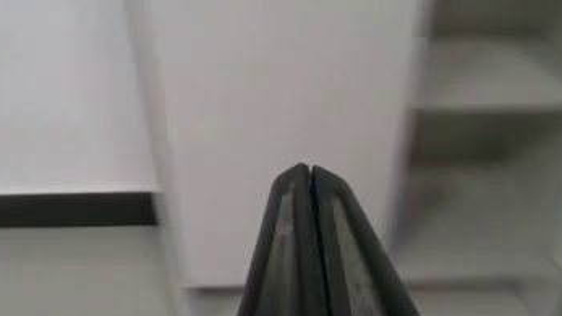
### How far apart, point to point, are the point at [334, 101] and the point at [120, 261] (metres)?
0.412 m.

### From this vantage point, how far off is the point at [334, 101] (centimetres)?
42.3 cm.

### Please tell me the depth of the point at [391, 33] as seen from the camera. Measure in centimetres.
39.6 cm.

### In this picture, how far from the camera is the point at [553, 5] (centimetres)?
58.1 cm.

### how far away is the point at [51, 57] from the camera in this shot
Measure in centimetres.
61.5 cm.

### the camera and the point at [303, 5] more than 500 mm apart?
Nope.

